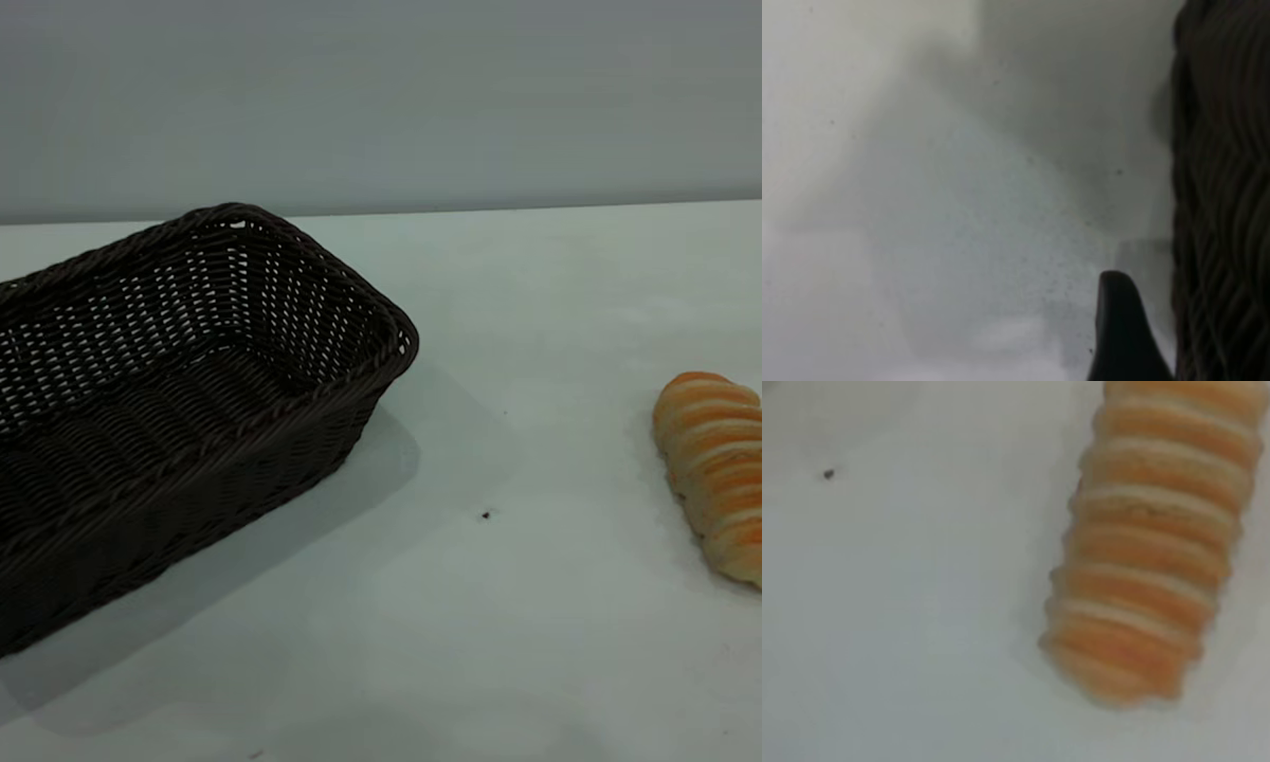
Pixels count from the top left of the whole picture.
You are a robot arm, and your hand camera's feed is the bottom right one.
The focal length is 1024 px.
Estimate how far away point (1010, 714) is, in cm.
41.2
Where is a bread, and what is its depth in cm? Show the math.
Location: (1161, 509)
Edge pixels: (1074, 494), (1240, 537)
Size in the image = √((1240 - 1074)² + (537 - 494)²) = 171 px
Real size ≈ 6.3 cm
Depth = focal length · real size / size in the image = 1024 · 6.3 / 171 = 37.7 cm
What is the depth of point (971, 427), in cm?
44.3
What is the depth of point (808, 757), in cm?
42.5
